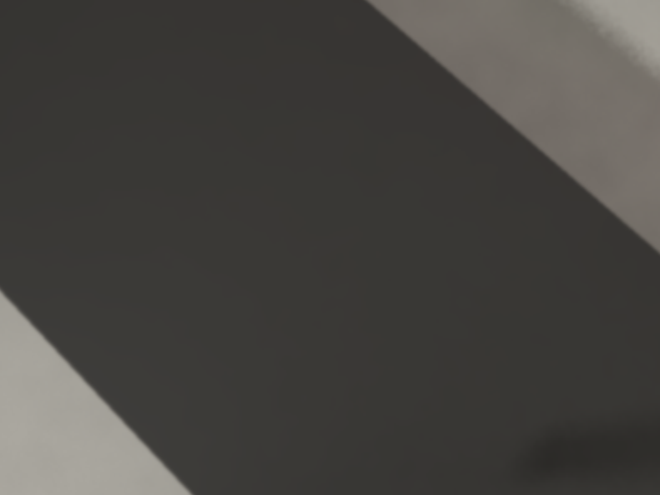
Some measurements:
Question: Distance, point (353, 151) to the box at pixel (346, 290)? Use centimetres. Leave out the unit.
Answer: 3.4

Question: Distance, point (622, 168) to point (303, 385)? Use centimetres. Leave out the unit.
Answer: 12.2

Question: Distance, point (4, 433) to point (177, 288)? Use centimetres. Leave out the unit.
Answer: 7.9

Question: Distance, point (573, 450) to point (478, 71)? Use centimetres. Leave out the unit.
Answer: 12.8

